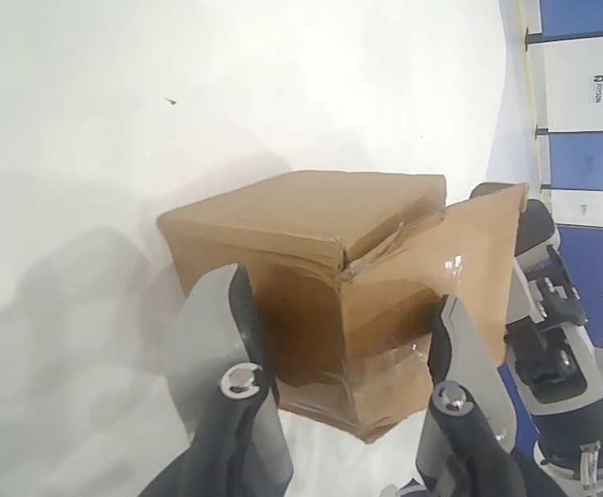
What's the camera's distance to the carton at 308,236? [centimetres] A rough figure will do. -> about 11 cm
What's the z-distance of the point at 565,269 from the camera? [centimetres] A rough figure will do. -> about 22 cm
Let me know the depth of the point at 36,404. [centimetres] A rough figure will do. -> about 12 cm
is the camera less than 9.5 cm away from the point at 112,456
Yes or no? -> no
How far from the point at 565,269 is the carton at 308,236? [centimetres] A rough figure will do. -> about 19 cm
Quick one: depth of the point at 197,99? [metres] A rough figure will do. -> about 0.16 m
